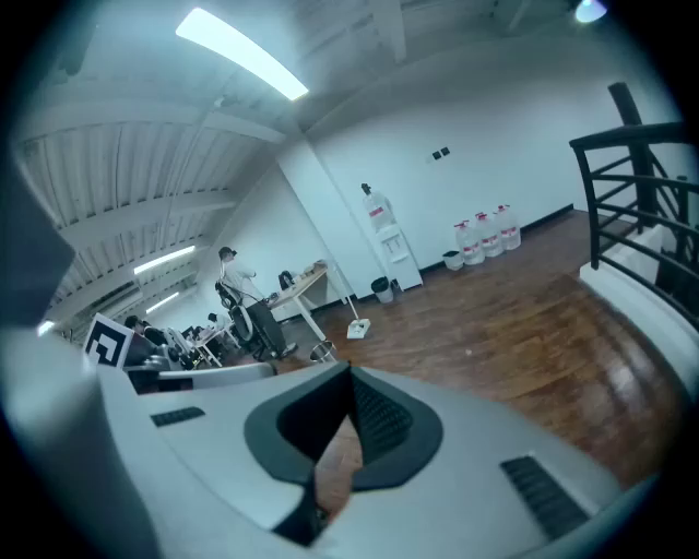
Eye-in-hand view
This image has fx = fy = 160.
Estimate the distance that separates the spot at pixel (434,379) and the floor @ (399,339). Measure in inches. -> 21.2 inches
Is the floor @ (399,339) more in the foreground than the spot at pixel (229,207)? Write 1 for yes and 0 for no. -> 1
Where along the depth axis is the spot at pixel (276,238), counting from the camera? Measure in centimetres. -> 286.4 centimetres
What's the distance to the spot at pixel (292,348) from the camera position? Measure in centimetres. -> 223.7 centimetres
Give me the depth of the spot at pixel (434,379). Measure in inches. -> 34.5 inches
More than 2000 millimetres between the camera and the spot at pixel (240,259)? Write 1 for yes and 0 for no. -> 1
